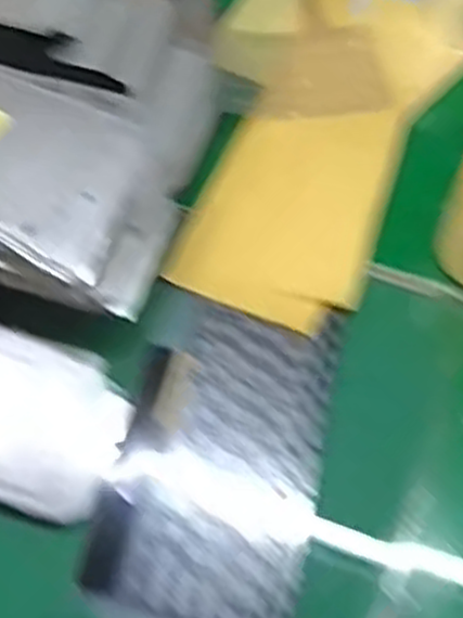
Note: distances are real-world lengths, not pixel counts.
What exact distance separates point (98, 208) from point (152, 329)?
0.144 metres

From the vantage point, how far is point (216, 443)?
68.9cm

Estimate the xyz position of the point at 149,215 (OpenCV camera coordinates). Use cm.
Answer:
(-6.6, -7.5, 68.8)

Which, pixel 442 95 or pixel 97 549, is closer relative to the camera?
pixel 97 549

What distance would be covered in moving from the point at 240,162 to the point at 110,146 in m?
0.186

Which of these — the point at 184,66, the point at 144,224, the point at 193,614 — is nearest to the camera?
the point at 193,614

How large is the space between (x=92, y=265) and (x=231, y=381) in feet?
0.503

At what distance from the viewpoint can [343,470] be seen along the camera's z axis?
2.253ft

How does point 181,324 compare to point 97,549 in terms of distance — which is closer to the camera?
point 97,549

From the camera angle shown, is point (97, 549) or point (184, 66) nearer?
point (97, 549)

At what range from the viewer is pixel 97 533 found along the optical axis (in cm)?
63.7

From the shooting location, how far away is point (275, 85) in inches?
32.93

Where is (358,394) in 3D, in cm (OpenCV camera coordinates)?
(10.4, 7.0, 73.8)

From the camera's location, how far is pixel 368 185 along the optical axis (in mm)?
801

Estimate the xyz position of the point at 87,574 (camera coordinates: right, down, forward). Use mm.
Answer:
(-106, 193, 631)

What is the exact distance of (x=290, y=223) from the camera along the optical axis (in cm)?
77.6

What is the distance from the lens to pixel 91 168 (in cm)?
63.8

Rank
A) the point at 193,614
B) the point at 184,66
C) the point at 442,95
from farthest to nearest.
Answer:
1. the point at 442,95
2. the point at 184,66
3. the point at 193,614

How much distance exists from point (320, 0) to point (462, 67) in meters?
0.157

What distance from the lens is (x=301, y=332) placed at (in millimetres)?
735

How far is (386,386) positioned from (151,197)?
25.2 centimetres

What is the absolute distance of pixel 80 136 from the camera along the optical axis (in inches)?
25.25

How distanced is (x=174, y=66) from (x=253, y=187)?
0.130 meters
